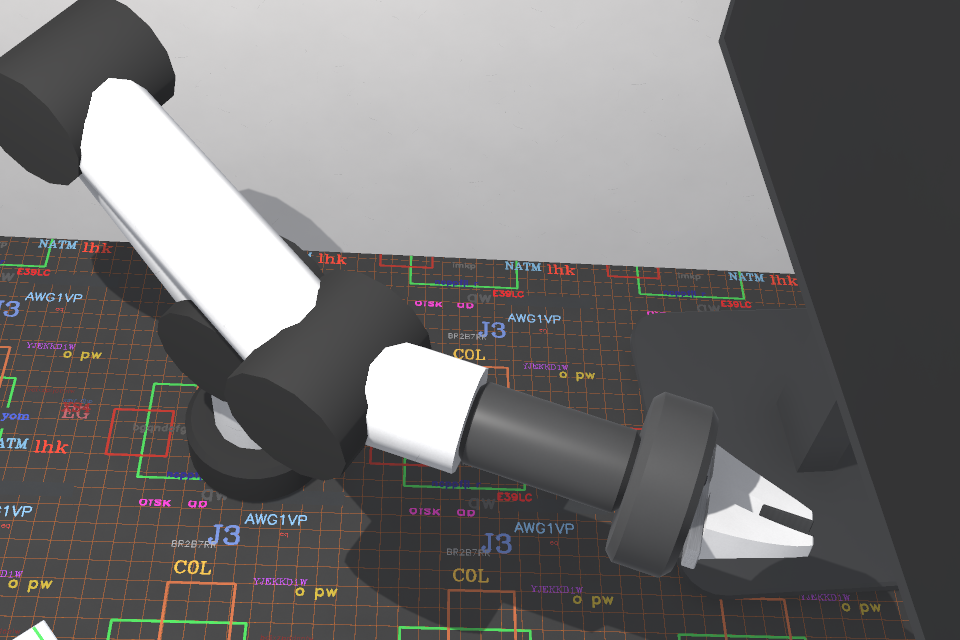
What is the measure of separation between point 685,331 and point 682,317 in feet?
0.041

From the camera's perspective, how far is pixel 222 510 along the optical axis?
0.783 metres

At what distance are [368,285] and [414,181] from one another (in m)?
0.502

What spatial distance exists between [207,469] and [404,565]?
13.5 cm

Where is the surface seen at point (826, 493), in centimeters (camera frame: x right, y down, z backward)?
(22.5, 11.3, -81.6)

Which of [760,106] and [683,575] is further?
[760,106]

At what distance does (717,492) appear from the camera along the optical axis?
1.898ft

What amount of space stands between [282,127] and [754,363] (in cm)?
42.7

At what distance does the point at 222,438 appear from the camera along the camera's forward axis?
2.539 feet

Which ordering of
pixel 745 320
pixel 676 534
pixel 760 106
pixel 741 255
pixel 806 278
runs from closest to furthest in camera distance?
pixel 676 534 < pixel 806 278 < pixel 760 106 < pixel 745 320 < pixel 741 255

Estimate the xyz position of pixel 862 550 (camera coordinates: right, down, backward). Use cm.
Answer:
(24.1, 14.5, -79.3)

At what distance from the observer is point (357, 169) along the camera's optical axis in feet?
3.496

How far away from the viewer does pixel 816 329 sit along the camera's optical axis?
761 mm

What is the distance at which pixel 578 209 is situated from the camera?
110.8cm

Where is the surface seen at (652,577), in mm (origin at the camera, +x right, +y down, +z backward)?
(107, 160, -780)

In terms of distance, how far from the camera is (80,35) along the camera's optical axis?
0.619 meters

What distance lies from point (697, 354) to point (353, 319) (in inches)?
14.58

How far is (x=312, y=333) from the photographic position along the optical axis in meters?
0.566

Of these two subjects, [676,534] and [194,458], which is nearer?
[676,534]

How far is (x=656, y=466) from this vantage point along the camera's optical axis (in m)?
0.537

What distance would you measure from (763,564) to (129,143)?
1.489 ft

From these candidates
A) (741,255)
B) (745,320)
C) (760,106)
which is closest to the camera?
(760,106)

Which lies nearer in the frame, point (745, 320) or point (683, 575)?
point (683, 575)
